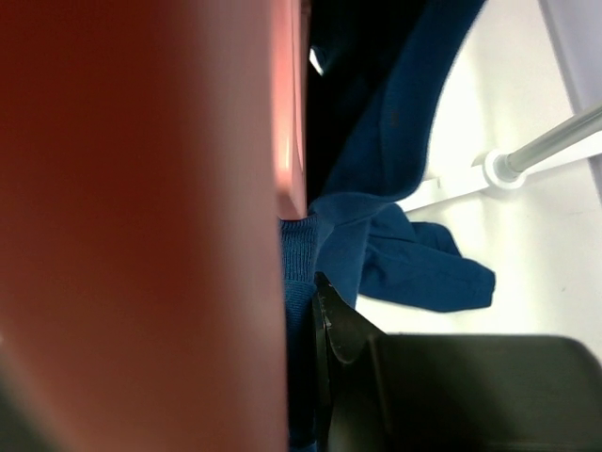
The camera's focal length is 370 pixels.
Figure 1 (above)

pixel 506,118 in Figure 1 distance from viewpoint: 492mm
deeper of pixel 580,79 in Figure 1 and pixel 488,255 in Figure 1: Pixel 580,79 in Figure 1
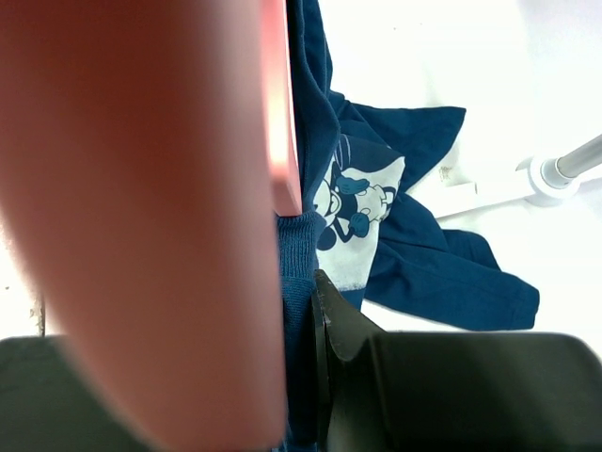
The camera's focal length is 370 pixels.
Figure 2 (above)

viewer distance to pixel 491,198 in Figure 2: 397mm
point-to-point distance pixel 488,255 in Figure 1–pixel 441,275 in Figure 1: 81mm
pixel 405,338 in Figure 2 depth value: 33mm
